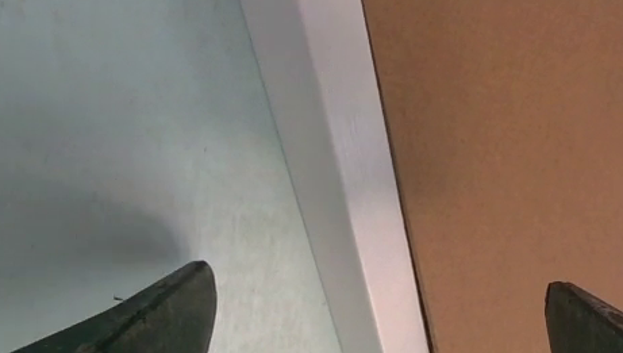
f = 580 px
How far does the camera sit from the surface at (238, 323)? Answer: 17.2 centimeters
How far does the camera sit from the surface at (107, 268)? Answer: 14.6 centimeters
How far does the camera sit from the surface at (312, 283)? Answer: 18.5 centimeters
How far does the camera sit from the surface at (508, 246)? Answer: 20.1 centimeters
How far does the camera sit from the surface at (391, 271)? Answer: 16.8 centimeters
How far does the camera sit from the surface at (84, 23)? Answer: 13.2 centimeters
